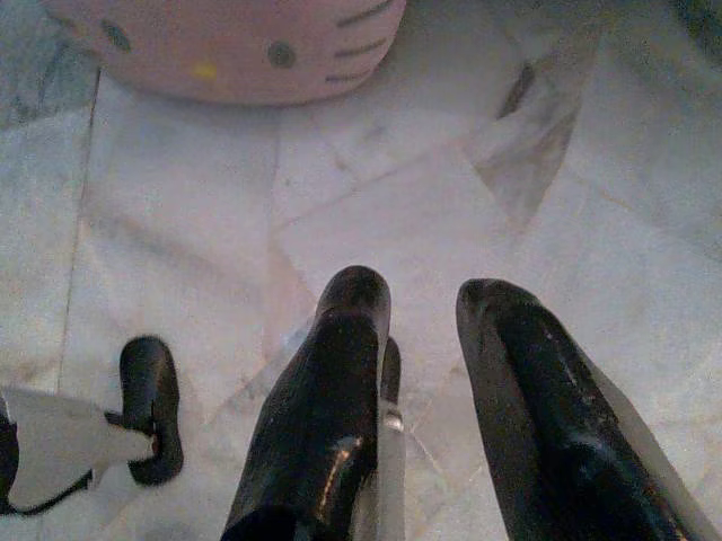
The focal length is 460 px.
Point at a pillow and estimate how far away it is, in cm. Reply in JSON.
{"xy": [226, 44], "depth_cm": 49.1}
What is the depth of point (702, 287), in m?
0.66
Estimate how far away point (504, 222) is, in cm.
65.4
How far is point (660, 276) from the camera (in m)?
0.66
